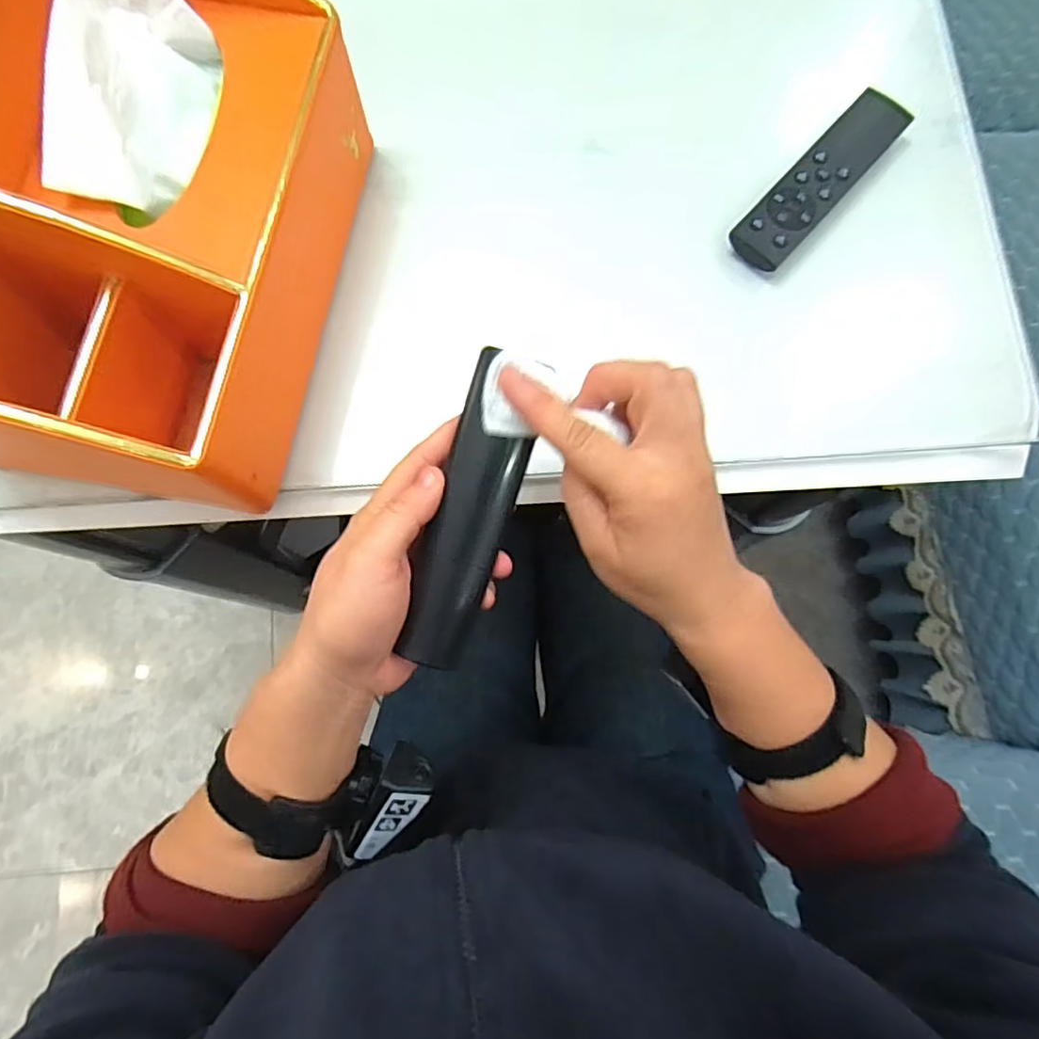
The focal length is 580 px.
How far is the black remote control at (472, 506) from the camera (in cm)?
28.2
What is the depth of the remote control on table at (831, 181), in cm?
37.7
